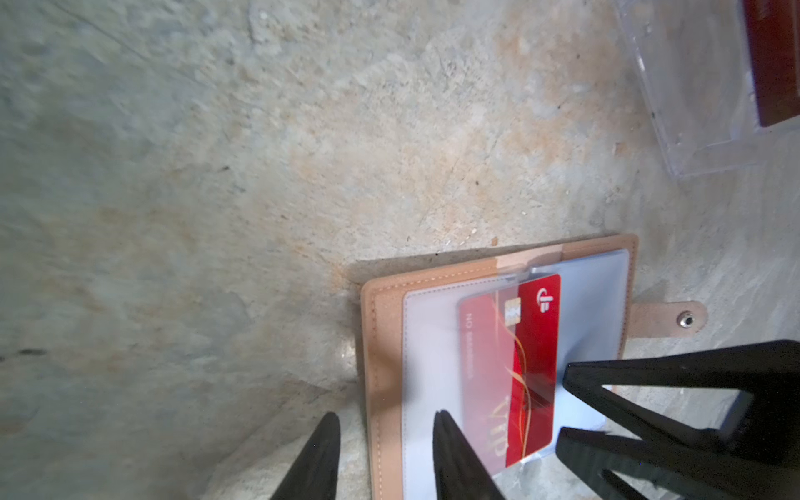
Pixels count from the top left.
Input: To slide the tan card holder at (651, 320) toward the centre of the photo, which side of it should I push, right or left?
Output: Right.
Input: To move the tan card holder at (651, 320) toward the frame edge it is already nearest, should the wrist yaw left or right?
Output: Left.
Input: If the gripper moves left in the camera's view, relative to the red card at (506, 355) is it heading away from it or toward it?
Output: Away from it.
